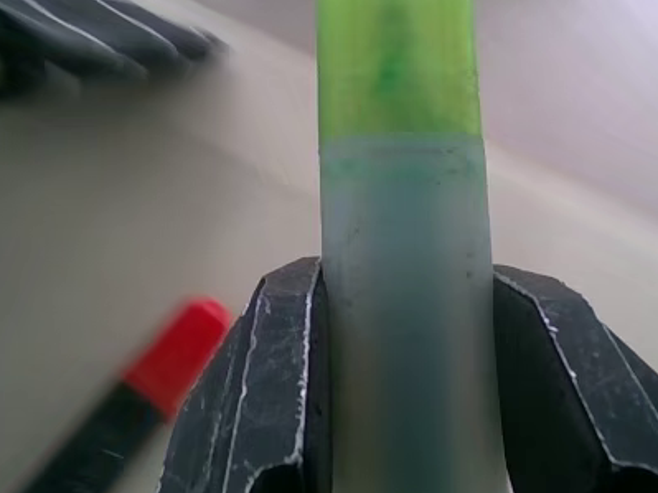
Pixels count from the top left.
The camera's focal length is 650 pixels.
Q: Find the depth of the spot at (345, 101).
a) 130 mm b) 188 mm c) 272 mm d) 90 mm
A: d
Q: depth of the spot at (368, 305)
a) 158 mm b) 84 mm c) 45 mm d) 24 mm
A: b
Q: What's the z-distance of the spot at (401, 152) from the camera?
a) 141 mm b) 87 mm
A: b
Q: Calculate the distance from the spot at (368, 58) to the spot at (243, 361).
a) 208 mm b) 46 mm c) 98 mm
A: b
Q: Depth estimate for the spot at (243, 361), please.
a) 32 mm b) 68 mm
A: b
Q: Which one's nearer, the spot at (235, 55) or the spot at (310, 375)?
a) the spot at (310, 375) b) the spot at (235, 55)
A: a
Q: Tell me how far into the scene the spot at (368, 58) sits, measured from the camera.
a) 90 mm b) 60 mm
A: a
